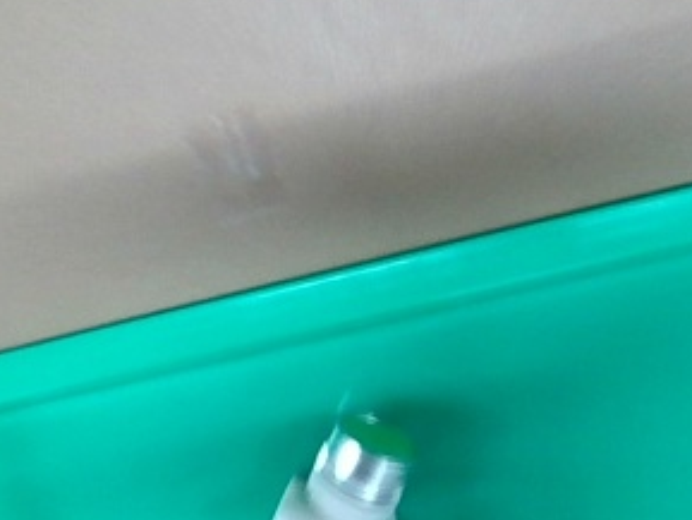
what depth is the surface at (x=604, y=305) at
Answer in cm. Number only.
27.7

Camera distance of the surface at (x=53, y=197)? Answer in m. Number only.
0.287

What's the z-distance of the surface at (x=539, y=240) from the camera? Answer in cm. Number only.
25.7

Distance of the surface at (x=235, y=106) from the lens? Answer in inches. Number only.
10.9

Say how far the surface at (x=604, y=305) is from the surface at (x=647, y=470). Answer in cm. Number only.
5.7

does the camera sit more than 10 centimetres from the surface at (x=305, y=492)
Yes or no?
yes

